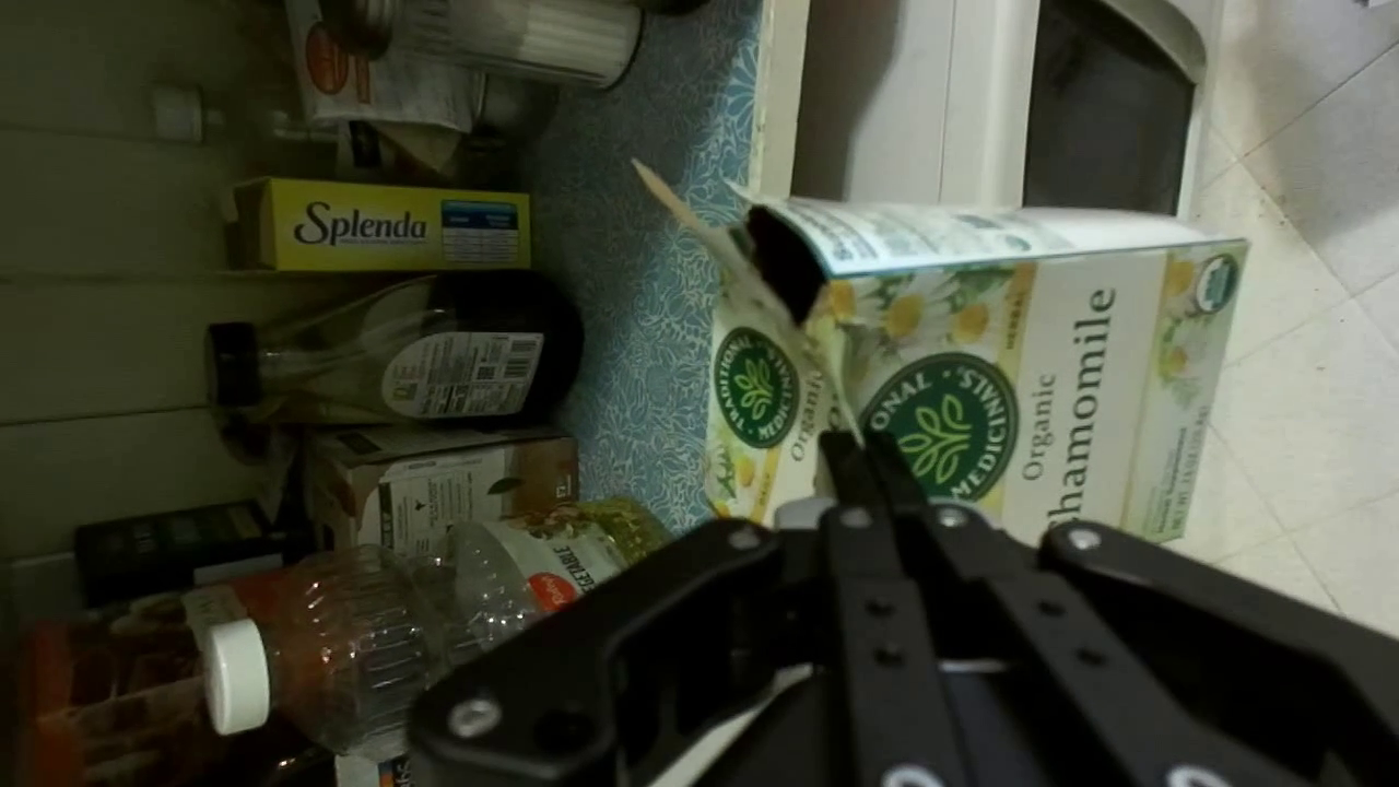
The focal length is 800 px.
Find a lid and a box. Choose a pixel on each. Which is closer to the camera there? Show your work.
Lid: at (231, 348), depth ≈ 37.3 cm
Box: at (313, 225), depth ≈ 42.8 cm
Comparison: 37.3 < 42.8
Answer: lid
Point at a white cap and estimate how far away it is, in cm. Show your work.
Position in the image: (235, 657)
Edges: (228, 622), (243, 730)
Apparent span = √((243 - 228)² + (730 - 622)²) = 109 px
Physical span ≈ 4.0 cm
Depth = focal length × physical span / apparent span = 800 × 4.0 / 109 = 29.4 cm
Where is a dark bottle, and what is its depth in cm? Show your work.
Position in the image: (459, 345)
Edges: (209, 347), (582, 347)
Apparent span = 582 - 209 = 373 px
Physical span ≈ 18.5 cm
Depth = focal length × physical span / apparent span = 800 × 18.5 / 373 = 39.7 cm
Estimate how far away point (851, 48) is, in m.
0.424
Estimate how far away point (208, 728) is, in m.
0.364
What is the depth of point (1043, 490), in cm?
19.1
